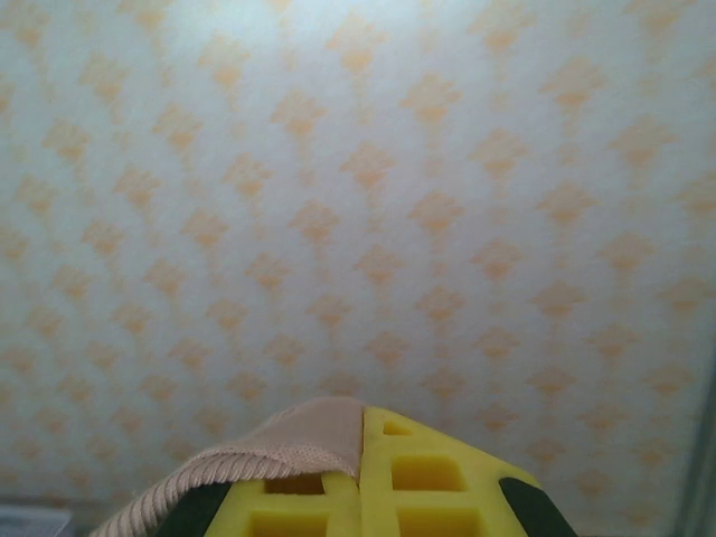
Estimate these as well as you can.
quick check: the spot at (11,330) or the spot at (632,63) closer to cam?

the spot at (632,63)

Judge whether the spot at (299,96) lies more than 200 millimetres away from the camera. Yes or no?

yes

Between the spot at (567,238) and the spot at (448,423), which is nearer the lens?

the spot at (567,238)

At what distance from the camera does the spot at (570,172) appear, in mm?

approximately 465 millimetres

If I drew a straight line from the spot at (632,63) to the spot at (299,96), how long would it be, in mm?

approximately 331 millimetres

